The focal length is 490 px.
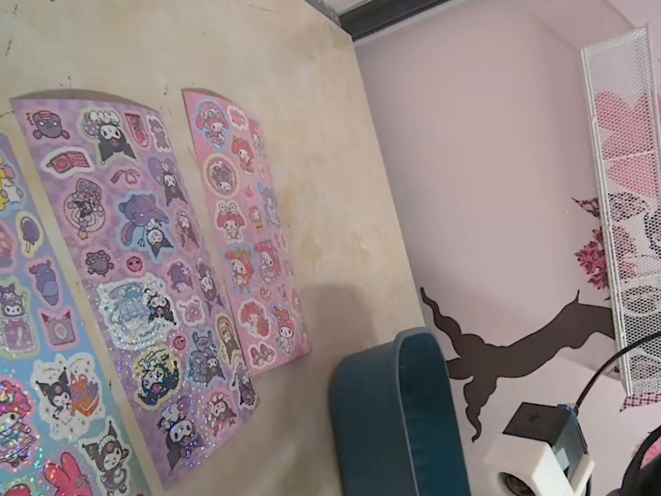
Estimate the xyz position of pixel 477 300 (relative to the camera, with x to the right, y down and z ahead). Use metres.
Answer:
(0.234, 0.078, 0.739)

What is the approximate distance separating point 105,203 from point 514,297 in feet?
2.03

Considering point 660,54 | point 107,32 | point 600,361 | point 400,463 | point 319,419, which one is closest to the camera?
point 107,32

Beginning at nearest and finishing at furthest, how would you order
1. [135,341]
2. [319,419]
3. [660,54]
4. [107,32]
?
[135,341] < [107,32] < [319,419] < [660,54]

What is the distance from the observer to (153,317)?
0.819ft

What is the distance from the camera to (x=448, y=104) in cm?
72.1

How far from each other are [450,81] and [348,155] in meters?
0.25

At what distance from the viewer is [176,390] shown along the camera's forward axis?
24.9cm

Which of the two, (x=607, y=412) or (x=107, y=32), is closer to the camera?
(x=107, y=32)

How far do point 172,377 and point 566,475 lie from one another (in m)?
0.20

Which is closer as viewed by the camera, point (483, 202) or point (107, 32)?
point (107, 32)

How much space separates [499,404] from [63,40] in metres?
0.72

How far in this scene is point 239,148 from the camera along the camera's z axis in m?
0.36

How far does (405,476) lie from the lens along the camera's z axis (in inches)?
13.17

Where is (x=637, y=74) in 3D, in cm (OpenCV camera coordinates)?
(40.3, -21.1, 61.6)

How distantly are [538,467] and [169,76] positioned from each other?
28.7 centimetres

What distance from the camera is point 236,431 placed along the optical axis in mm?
284

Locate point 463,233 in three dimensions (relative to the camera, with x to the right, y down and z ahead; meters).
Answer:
(0.208, -0.019, 0.734)

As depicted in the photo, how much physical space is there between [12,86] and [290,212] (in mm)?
215

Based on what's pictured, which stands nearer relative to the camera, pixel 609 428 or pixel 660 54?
pixel 660 54

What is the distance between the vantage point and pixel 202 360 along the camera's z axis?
0.880 ft

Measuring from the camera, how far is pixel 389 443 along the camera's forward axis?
344 millimetres

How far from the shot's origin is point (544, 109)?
0.67 m
